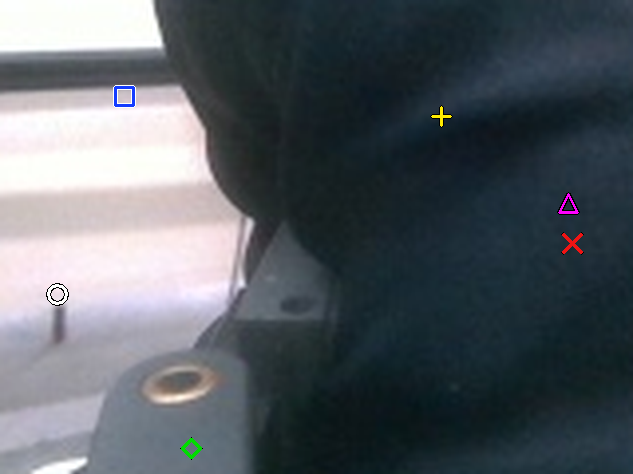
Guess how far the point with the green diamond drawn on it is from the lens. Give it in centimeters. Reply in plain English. I'd estimate 6.9 cm.
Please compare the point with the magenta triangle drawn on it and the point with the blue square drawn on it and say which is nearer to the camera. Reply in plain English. I'd say the point with the magenta triangle drawn on it.
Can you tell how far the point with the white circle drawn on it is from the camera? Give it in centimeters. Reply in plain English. I'd say 148.6 cm.
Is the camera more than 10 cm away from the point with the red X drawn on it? no
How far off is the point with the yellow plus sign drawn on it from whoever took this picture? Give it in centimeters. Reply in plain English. Somewhere near 7.2 cm.
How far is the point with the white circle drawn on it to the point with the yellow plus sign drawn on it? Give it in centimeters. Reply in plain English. I'd say 147.9 cm.
